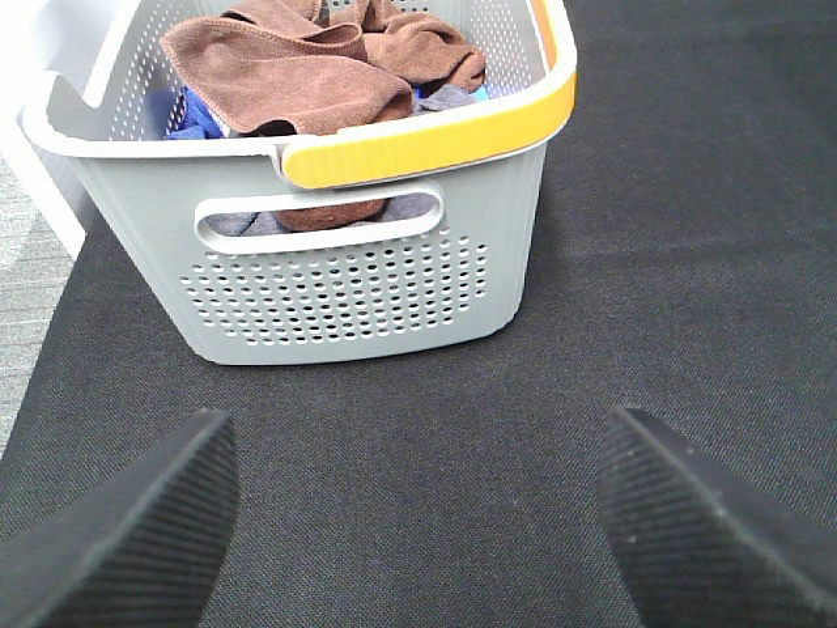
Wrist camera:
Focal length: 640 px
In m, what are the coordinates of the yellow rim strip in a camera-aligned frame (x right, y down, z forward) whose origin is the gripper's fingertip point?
(0.007, -0.096, 0.159)
